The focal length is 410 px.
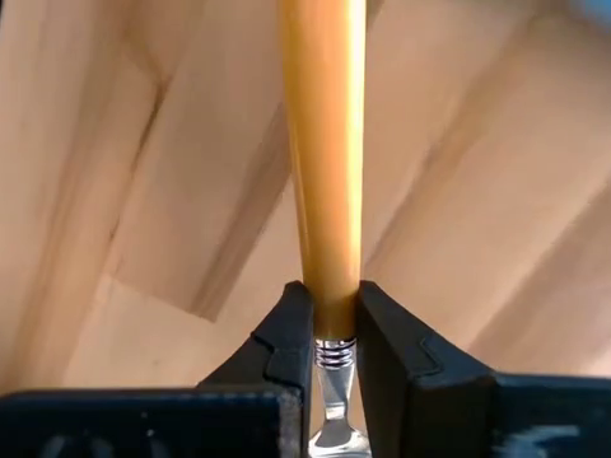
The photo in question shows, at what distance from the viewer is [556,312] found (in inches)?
6.07

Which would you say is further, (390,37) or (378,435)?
(390,37)

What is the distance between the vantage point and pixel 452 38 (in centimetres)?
11.9

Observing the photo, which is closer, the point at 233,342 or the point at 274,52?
the point at 274,52

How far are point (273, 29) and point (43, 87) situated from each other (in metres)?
0.07

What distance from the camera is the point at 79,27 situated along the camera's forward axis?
120 mm

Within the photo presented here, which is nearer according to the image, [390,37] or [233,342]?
[390,37]

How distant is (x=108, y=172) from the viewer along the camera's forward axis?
0.14 metres

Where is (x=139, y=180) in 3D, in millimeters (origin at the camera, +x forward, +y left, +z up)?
(137, 56, 17)

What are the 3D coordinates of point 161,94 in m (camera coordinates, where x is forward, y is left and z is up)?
(0.127, 0.045, 0.042)

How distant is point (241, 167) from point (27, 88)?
0.07m

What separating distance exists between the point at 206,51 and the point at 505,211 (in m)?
0.11

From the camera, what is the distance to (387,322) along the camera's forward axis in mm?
81

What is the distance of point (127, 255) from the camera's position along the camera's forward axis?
0.15m

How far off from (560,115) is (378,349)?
10.1 cm

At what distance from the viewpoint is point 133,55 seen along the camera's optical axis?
0.402 ft

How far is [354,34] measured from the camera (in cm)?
7.0

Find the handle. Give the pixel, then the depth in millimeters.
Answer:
(322, 152), 78 millimeters
